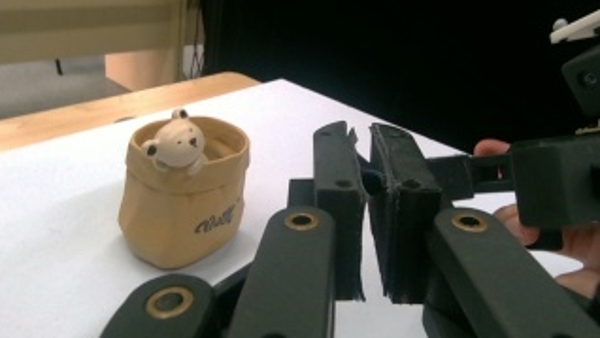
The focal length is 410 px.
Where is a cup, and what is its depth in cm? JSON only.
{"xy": [183, 206], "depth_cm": 24.7}
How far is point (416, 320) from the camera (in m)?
0.270
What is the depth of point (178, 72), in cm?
188.3
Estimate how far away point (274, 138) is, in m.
0.463
